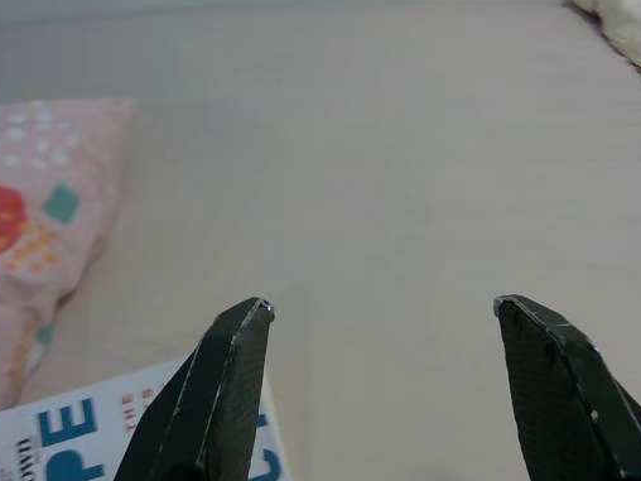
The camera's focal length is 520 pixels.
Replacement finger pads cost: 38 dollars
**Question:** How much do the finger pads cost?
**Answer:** 38 dollars

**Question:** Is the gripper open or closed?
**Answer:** The gripper is open.

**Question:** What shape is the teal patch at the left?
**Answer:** It is roughly a diamond.

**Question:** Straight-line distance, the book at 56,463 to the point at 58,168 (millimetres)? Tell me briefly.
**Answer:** The distance is about 268 millimetres.

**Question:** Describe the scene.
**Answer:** Two dark gripper fingers reach over a plain, pale surface. A pink patterned fabric item lies at the left, and below it is a white printed cover with large blue letters, partly hidden by a finger. A bit of a cream-coloured object shows in the top right corner.

